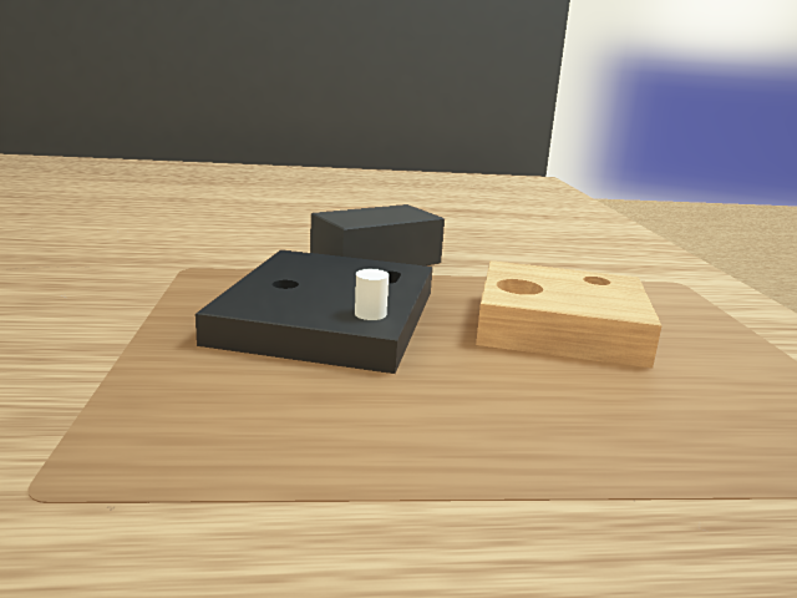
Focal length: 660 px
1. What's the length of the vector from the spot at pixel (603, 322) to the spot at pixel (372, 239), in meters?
0.150 metres
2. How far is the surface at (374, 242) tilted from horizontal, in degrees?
90 degrees
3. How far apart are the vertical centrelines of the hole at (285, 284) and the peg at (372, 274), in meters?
0.055 metres
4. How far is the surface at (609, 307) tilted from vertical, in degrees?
90 degrees
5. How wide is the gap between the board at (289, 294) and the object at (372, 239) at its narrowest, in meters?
0.006 metres
